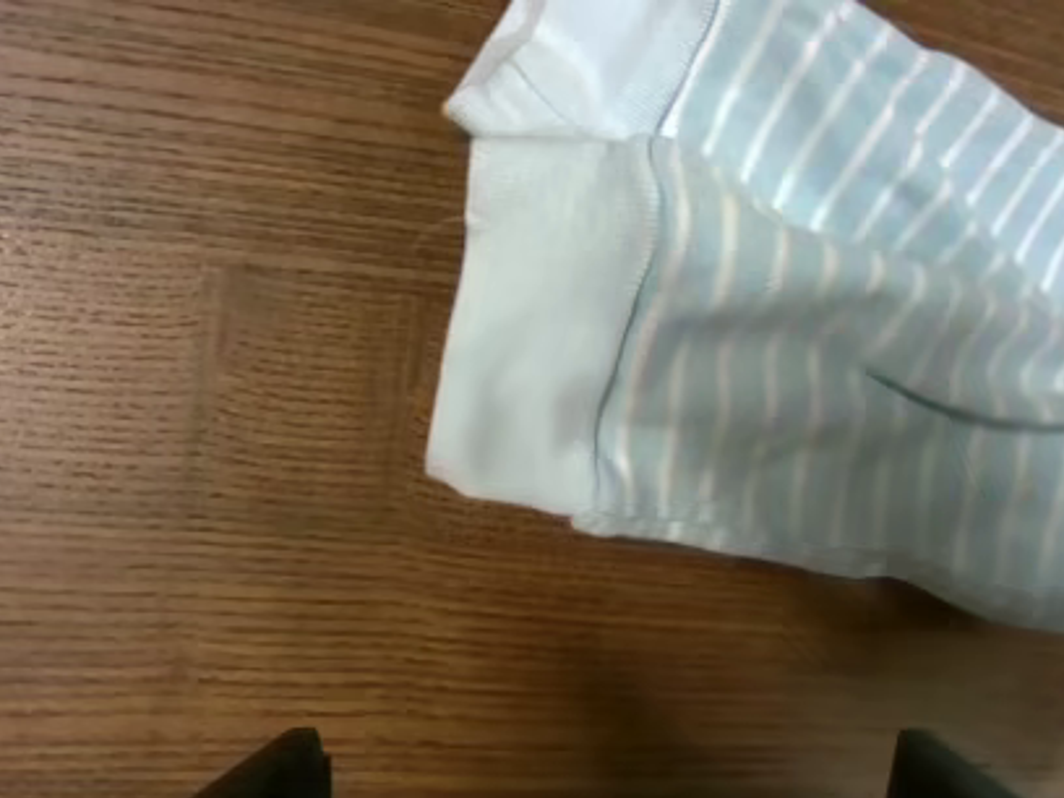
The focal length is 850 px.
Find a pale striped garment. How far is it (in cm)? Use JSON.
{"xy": [867, 342], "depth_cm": 18.6}
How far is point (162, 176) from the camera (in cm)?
15.4
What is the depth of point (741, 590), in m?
0.19
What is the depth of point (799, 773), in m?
0.20
